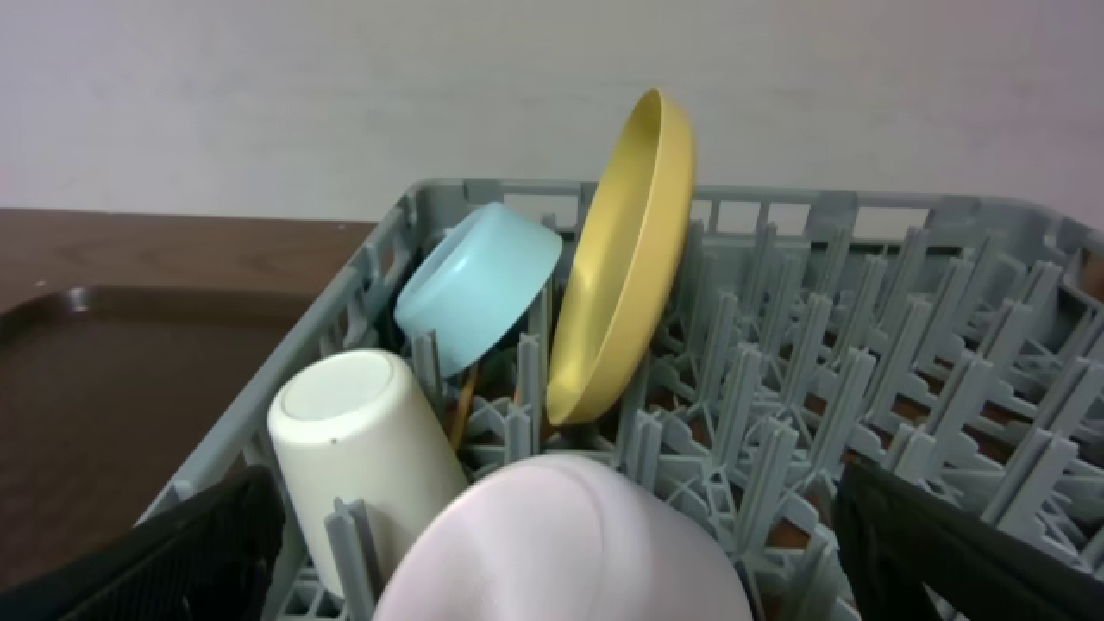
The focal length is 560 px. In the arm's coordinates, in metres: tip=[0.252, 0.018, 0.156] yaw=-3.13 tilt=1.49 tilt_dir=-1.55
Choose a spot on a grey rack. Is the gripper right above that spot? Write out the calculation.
Grey rack: pixel (894, 351)
Spot straight below the gripper: below the picture
Gap right in the picture: about 0.203 m
Gap up in the picture: about 0.214 m
Picture right, in the arm's axes = (cos(yaw), sin(yaw)) = (cos(-3.13), sin(-3.13)) = (-1.000, -0.012)
Picture up, in the arm's axes = (-sin(yaw), cos(yaw)) = (0.012, -1.000)
Move = gap right * picture right + gap up * picture up = 0.203 * (-1.000, -0.012) + 0.214 * (0.012, -1.000) = (-0.200, -0.216) m
Target = tip + move = (0.252, 0.018) + (-0.200, -0.216) = (0.052, -0.198) m
Distance to move = sqrt((-0.200)^2 + (-0.216)^2) = 0.294 m
Lined up (within 0.02 m)? 0.294 >= 0.02, so no
